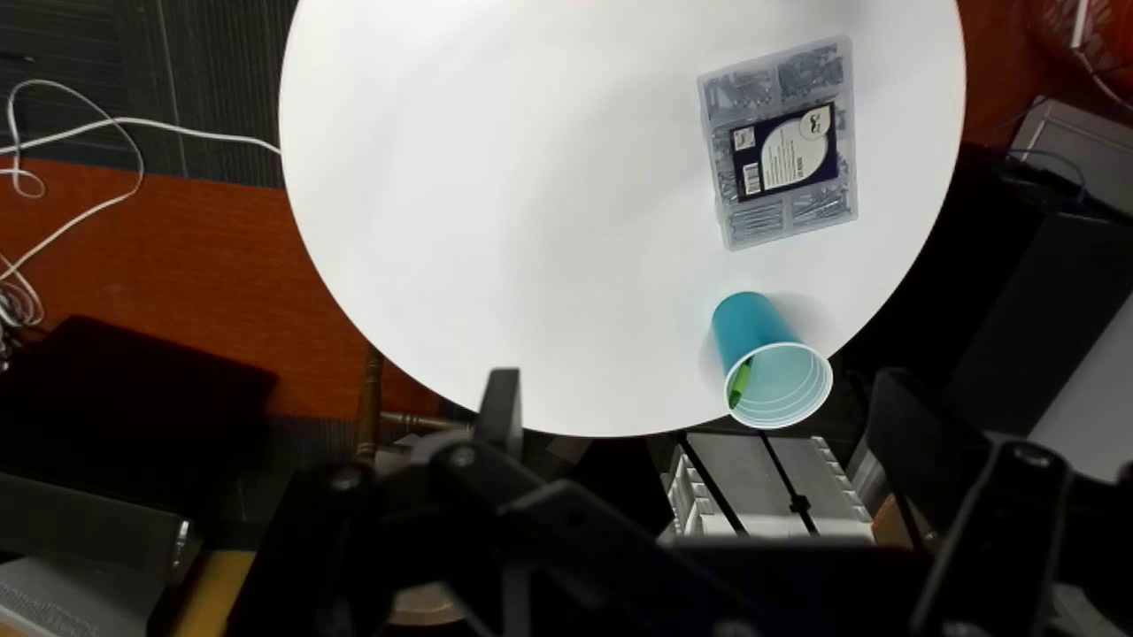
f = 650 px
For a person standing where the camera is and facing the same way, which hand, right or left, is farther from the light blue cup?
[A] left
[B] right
A
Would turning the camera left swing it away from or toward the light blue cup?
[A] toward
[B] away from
B
